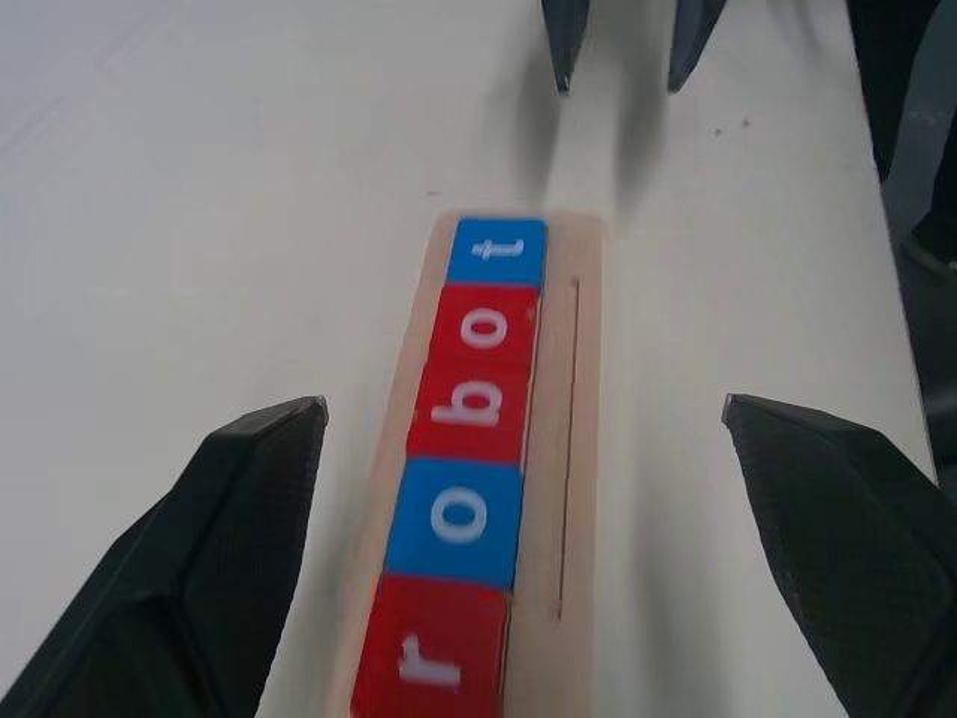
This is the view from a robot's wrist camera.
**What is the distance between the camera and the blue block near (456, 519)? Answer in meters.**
0.126 m

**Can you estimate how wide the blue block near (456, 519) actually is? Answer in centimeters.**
2.7 cm

